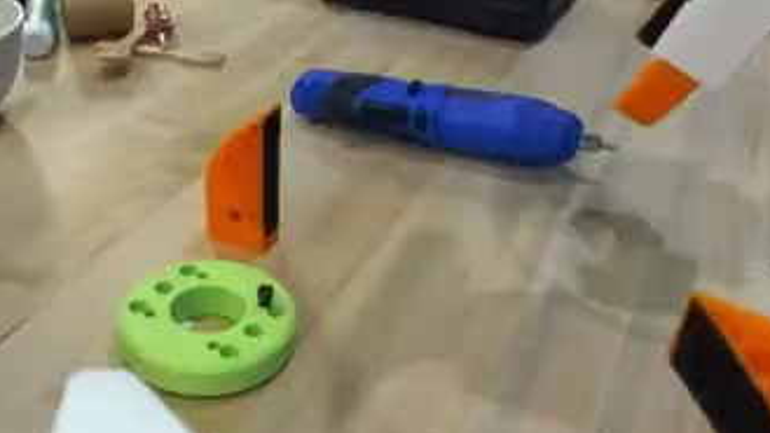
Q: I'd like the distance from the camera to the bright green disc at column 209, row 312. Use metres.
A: About 0.444m from the camera.
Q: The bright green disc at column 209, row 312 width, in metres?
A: About 0.086m across.
